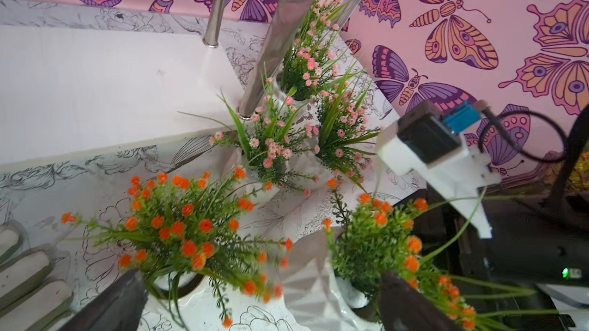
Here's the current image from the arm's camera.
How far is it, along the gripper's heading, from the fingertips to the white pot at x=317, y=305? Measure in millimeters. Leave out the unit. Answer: 68
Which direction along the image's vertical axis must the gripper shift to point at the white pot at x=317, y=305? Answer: down
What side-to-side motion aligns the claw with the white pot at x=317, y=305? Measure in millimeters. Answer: right: 49
